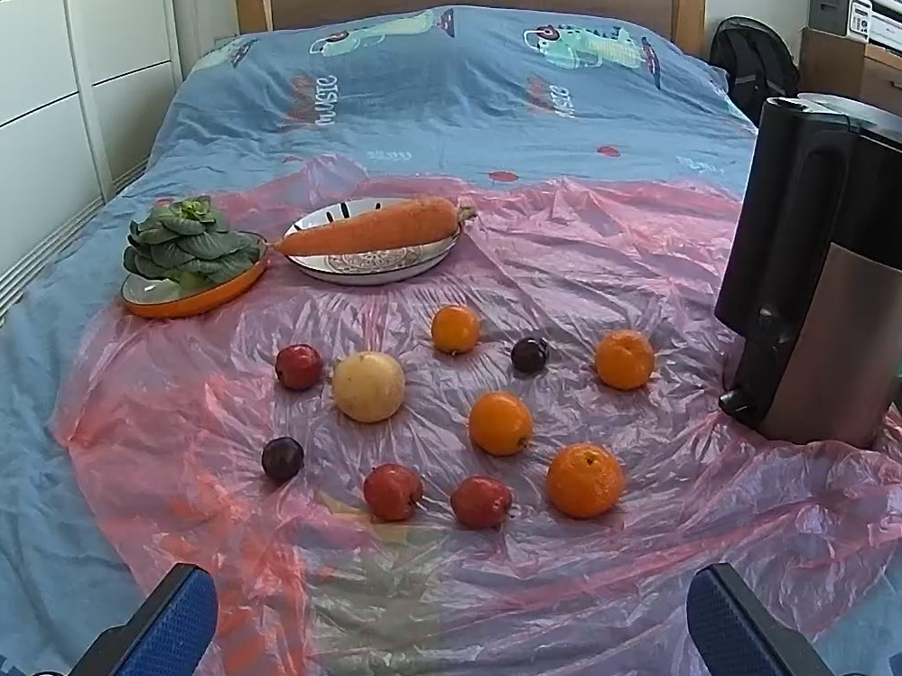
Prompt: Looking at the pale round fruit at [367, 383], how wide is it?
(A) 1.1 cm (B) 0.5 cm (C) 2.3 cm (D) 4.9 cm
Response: D

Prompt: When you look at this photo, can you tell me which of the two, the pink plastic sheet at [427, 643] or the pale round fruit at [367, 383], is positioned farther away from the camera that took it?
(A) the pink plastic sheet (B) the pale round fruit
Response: B

